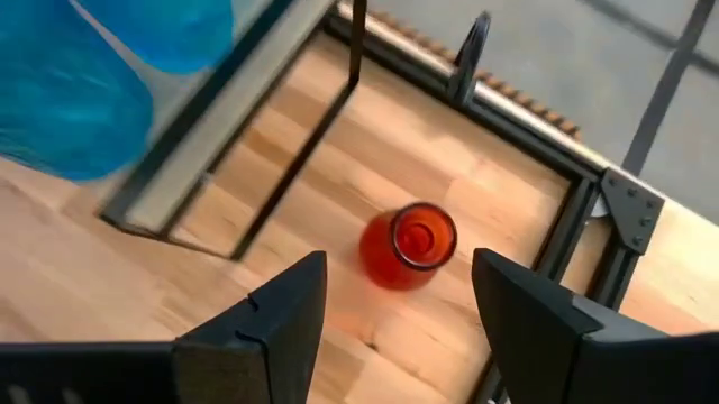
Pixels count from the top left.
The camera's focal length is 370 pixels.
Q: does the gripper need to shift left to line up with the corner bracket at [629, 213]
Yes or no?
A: no
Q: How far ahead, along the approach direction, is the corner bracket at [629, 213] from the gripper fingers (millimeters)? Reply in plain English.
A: In the gripper's forward direction, the gap from the tips to the corner bracket at [629, 213] measures 211 mm.
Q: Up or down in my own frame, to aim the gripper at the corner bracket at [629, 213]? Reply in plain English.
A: For pointing at the corner bracket at [629, 213], the required vertical shift in the gripper frame is down.
